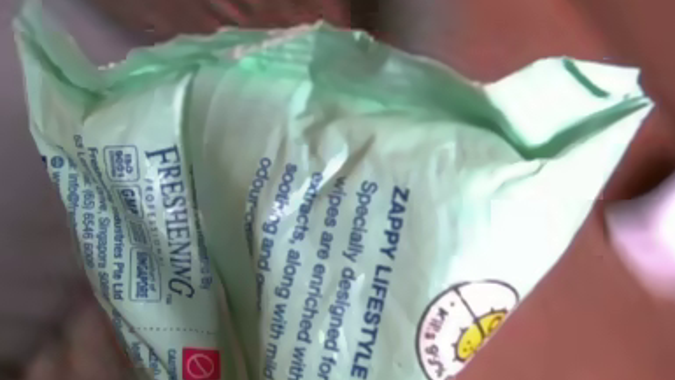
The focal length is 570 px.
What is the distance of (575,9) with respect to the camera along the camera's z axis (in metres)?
0.593

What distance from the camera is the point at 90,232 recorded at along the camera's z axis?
2.98 inches

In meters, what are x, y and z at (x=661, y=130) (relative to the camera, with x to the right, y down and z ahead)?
(0.322, -0.058, 0.618)

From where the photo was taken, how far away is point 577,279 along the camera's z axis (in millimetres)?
563

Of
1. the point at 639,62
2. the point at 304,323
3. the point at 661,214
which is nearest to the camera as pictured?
the point at 304,323

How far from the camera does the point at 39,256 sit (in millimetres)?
365

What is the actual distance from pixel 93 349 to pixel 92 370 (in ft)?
0.050

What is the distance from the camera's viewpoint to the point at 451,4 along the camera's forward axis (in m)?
0.542

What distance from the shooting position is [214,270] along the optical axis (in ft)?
0.239

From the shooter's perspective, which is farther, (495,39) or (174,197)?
(495,39)

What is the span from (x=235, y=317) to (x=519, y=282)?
36 mm

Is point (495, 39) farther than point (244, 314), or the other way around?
point (495, 39)

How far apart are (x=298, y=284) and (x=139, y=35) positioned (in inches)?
15.45

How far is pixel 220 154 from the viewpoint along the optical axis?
0.074 meters

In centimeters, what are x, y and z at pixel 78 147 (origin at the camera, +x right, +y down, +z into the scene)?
(-3.6, -0.6, 7.7)

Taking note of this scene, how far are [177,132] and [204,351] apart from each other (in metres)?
0.029

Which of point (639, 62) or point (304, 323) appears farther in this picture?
point (639, 62)

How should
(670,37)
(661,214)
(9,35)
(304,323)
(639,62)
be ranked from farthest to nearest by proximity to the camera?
(639,62) > (670,37) > (661,214) > (9,35) > (304,323)

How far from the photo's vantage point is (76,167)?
7.7 centimetres

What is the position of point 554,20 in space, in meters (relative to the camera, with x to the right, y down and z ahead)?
(0.204, -0.160, 0.582)

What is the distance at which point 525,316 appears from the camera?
21.15 inches

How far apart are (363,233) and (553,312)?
0.530m

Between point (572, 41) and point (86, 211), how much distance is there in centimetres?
59.0
